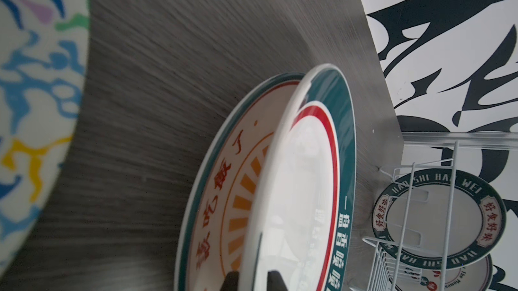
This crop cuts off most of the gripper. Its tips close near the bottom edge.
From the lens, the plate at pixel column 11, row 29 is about 5.6 cm away.
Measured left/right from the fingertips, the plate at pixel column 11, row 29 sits 6.2 cm to the left.
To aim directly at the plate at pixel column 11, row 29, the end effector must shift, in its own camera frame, up.
